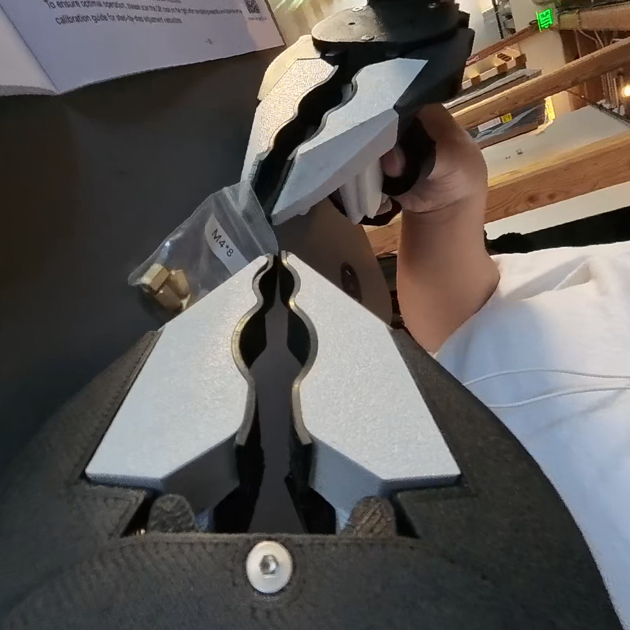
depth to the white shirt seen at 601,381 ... 23.8 centimeters
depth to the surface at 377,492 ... 6.6 centimeters
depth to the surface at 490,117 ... 386.2 centimeters
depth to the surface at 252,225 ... 14.3 centimeters
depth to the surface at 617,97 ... 517.2 centimeters
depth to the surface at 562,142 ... 508.1 centimeters
